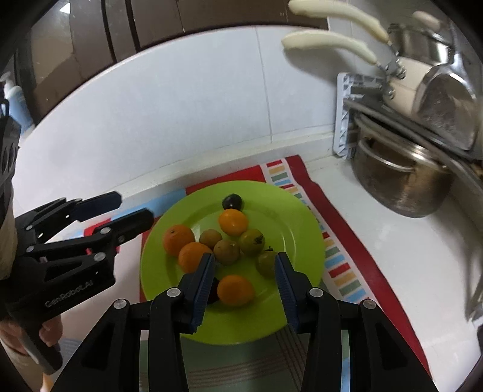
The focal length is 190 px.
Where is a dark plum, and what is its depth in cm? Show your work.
Pixel: (231, 201)
Edges: (222, 201), (242, 202)
Size in the image = √((242 − 222)² + (202 − 201)²) = 20 px
True size ≈ 2.6 cm
Depth = focal length × true size / size in the image = 190 × 2.6 / 20 = 24.7 cm
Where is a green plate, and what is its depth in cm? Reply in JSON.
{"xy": [287, 211], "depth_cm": 23.0}
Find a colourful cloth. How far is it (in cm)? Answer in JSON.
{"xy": [341, 262], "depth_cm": 18.4}
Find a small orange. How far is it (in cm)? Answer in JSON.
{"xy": [235, 290], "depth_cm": 15.2}
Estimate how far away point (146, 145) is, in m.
0.24
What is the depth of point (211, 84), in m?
0.21
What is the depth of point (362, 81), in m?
0.21
